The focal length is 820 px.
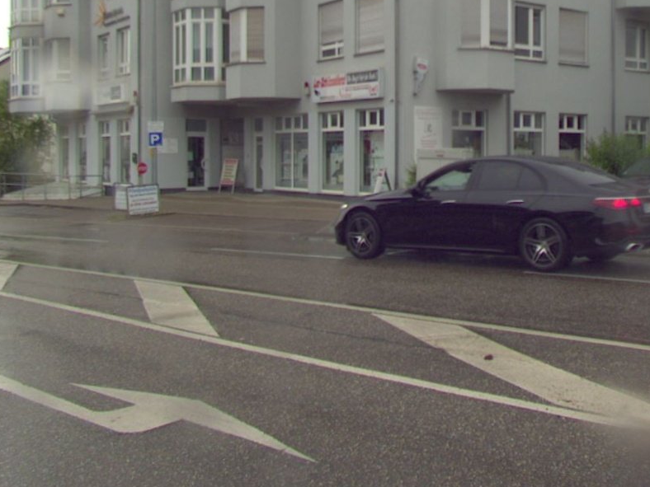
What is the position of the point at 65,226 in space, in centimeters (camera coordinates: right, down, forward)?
(-682, -49, 2253)

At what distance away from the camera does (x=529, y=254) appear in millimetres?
10183

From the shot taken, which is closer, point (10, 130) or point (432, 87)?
point (432, 87)

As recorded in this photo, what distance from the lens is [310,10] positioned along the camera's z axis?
25.2m

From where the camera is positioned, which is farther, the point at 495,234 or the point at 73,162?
the point at 73,162

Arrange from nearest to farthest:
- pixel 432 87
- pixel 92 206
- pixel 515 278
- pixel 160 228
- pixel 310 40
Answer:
pixel 515 278 → pixel 160 228 → pixel 432 87 → pixel 310 40 → pixel 92 206

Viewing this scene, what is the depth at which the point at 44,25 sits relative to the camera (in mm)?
34435

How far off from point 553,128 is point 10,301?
748 inches

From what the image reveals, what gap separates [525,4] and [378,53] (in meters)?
5.26

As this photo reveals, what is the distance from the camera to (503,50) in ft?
71.6

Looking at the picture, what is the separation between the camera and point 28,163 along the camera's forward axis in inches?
1670

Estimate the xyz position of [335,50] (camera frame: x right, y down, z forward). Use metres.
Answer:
(0.30, -5.62, 24.37)

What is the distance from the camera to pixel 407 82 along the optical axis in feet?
70.8

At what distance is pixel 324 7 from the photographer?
2469cm

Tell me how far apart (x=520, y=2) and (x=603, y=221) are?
1613 cm

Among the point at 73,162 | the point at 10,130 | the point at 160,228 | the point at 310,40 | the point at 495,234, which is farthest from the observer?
the point at 10,130

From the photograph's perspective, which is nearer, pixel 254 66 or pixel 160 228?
pixel 160 228

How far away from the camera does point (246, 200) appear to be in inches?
1073

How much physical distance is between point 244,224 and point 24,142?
26.1 m

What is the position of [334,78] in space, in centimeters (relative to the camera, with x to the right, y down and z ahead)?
(29, -471, 2398)

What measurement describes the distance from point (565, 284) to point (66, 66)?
2830cm

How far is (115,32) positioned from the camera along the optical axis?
100 feet

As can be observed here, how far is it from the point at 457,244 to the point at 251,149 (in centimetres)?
1879
